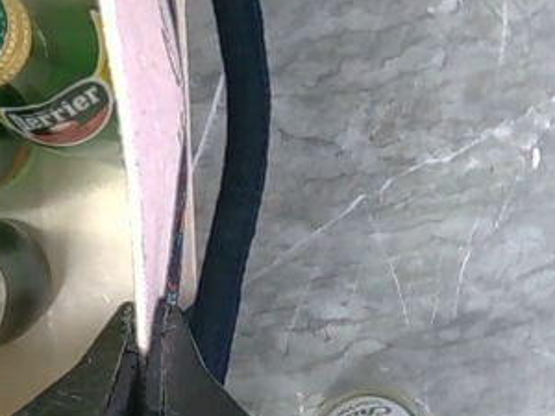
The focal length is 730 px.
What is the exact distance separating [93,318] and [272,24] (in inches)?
6.73

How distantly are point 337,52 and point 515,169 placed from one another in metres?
0.103

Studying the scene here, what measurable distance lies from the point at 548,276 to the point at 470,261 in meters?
0.038

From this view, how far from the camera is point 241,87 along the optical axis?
23.6 cm

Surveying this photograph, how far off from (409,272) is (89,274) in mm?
159

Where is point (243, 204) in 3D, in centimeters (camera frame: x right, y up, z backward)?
(-1.2, 0.1, -24.4)

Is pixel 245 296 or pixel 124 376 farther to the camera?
pixel 245 296

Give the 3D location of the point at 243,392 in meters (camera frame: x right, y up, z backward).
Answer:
(-0.018, -0.096, -0.375)

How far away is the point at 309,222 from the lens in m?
0.370

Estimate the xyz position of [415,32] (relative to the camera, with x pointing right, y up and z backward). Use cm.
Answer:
(6.5, 8.4, -36.5)

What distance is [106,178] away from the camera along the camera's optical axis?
0.351 m

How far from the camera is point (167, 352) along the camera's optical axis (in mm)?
110

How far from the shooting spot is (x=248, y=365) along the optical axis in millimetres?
375

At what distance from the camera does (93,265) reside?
13.91 inches

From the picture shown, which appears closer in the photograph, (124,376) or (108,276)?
(124,376)

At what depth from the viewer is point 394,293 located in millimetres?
374

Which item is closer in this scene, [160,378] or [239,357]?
[160,378]

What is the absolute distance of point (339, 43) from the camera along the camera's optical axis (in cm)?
36.4

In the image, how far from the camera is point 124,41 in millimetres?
112

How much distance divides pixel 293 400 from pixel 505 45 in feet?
0.666
